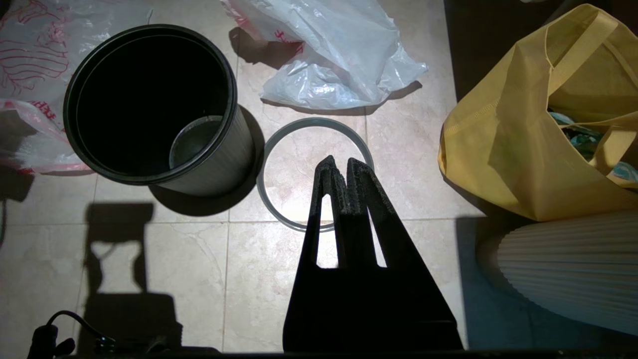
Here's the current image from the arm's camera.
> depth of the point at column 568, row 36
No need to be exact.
Somewhere near 41 cm.
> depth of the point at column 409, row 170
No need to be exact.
Somewhere near 71 cm.
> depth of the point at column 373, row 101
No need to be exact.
Somewhere near 68 cm.
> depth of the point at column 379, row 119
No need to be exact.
Somewhere near 73 cm.
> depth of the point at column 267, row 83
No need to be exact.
Somewhere near 71 cm.
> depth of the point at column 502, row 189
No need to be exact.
Somewhere near 57 cm.
